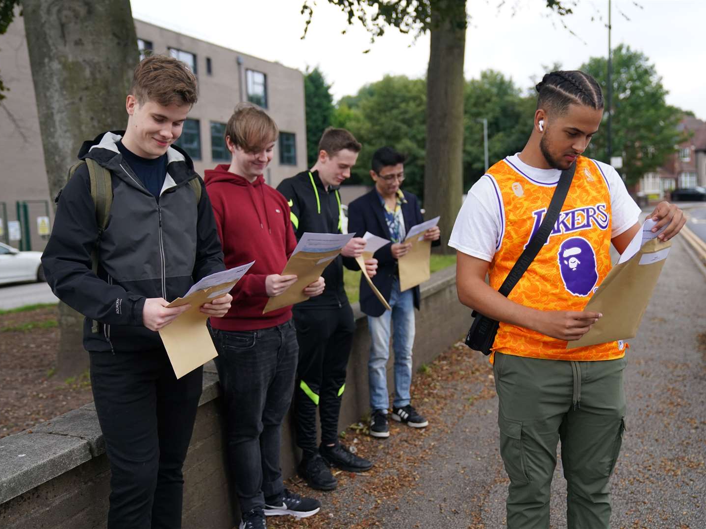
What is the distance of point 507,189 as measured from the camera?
2.42 m

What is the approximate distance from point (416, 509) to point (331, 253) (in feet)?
5.22

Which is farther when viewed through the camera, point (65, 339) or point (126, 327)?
point (65, 339)

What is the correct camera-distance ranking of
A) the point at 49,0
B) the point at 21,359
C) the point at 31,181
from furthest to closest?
the point at 31,181
the point at 21,359
the point at 49,0

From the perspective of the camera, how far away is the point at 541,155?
95.1 inches

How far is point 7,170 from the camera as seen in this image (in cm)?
2419

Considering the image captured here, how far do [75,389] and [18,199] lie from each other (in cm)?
2279

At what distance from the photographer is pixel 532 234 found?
2.37 meters

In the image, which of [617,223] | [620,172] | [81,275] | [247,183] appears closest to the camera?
[81,275]

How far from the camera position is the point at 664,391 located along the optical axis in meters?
5.76

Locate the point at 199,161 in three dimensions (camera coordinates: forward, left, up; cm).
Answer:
(3316, 795, 534)

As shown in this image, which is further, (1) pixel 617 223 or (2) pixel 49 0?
(2) pixel 49 0

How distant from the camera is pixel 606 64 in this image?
49584mm

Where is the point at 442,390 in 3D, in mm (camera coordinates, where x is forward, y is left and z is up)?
(6001, -846, -1187)

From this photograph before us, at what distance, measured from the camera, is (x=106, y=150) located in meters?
2.35

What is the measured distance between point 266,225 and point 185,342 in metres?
1.10

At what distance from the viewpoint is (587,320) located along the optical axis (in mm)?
2169

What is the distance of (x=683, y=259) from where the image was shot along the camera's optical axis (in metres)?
16.5

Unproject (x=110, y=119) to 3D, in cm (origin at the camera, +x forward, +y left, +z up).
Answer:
(492, 186, 112)

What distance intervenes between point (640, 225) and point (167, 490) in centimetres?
218

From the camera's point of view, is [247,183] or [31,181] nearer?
[247,183]

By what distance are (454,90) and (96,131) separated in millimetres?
7256

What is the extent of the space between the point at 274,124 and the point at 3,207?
23.6 metres
